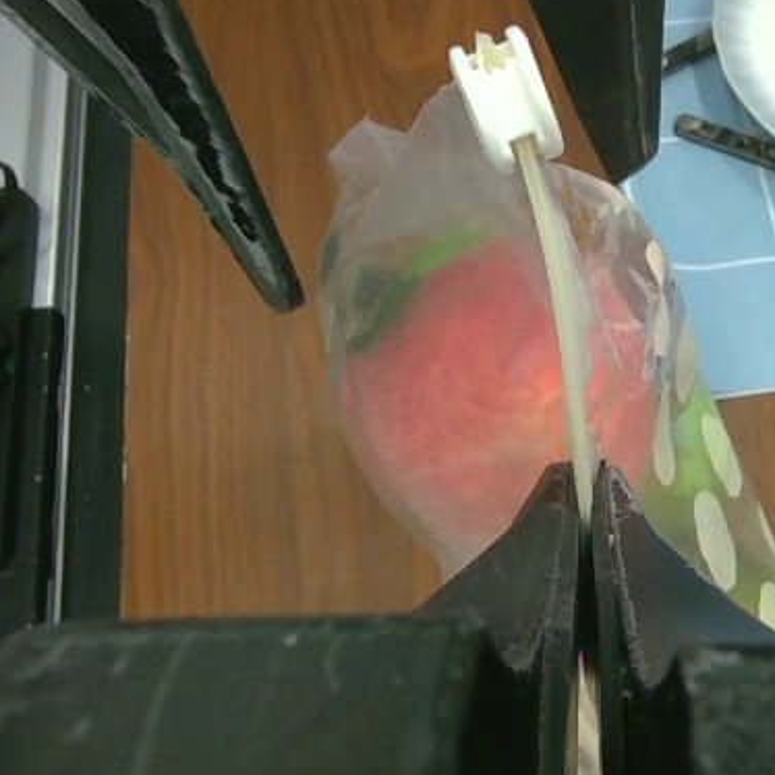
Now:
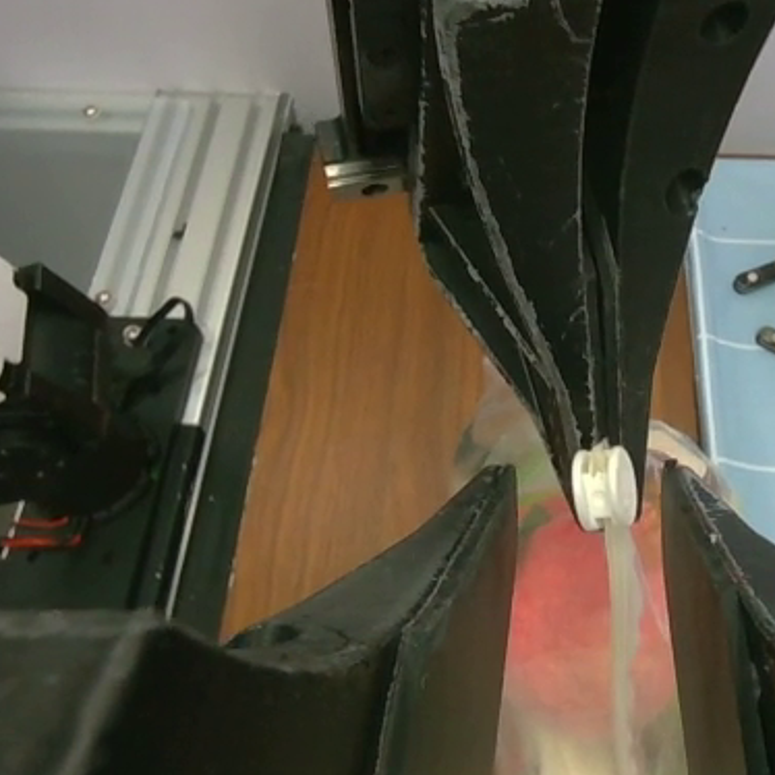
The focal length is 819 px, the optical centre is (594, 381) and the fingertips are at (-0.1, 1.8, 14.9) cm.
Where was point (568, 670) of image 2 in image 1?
[494, 452]
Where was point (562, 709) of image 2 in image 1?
[491, 508]
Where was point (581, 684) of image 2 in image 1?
[514, 468]
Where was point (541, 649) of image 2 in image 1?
[450, 432]
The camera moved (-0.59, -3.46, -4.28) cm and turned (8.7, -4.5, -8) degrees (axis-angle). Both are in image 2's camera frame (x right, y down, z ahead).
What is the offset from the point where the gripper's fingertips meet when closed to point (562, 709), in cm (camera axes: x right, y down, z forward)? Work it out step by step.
Same point in image 1: (491, 508)
Lens distortion: small
Corrected for the turn = (491, 508) rotated by (-8.7, 4.5, 8) degrees = (527, 626)
Disparity in y = 626 - 709 = -83 px
Pixels from centre = 626 - 381 = 245 px
Depth = (focal length · move down - pixels from centre · move ahead) / disparity = (819 · (-3.46) - 245 · (-4.28)) / (-83) = (-2833.74 - (-1048.6)) / (-83) = -1785.14 / (-83) = 21.5 cm
Right of the camera = (x - centre x) · depth / focal length = (562 - 594) · 21.5 / 819 = -0.8 cm
Down from the camera = (y - centre y) · depth / focal length = (709 - 381) · 21.5 / 819 = 8.6 cm
Offset = (right, down, depth) - fingertips = (-0.8, 8.6, 21.5) - (-0.1, 1.8, 14.9) = (-0.7, 6.8, 6.6) cm
Is that point where the fingertips would close? no
